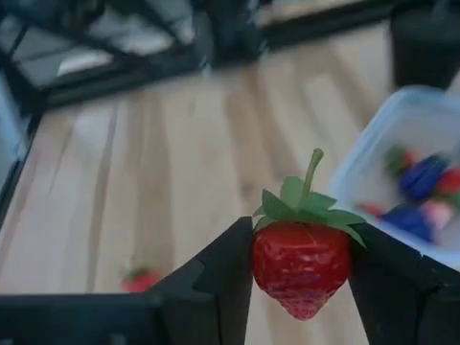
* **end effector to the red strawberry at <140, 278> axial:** 6.0 inches
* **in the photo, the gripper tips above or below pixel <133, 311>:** above
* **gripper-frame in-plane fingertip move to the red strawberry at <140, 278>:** left: 5.4 inches, down: 5.8 inches
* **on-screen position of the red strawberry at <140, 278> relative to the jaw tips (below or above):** below
